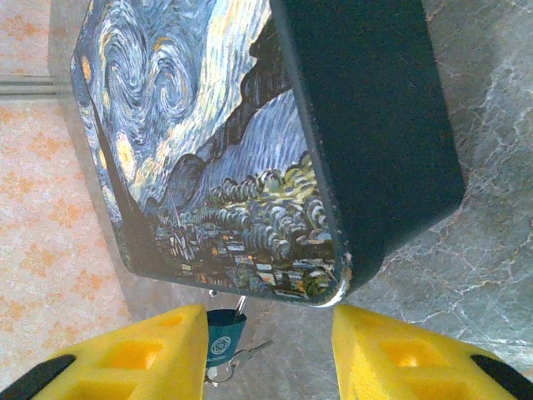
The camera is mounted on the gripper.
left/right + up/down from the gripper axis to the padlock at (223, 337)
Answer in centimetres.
2.2 cm left, 5.4 cm down
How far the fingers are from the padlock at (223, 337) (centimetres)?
approx 7.0 cm
